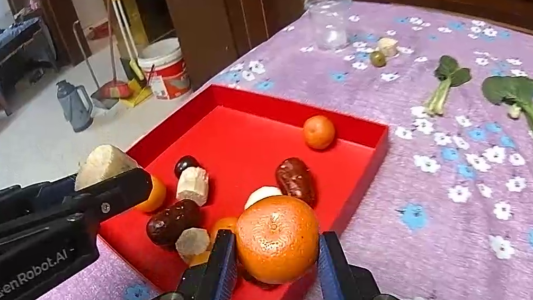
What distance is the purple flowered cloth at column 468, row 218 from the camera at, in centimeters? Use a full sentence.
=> The distance between the lens and the purple flowered cloth at column 468, row 218 is 24.0 centimeters.
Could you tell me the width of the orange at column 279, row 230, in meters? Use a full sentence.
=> Measured across, the orange at column 279, row 230 comes to 0.029 meters.
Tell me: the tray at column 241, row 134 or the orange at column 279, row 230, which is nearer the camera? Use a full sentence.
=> Between the tray at column 241, row 134 and the orange at column 279, row 230, the one more in the foreground is the orange.
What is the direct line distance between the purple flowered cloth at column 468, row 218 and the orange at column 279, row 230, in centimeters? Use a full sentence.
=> The purple flowered cloth at column 468, row 218 and the orange at column 279, row 230 are 21.1 centimeters apart.
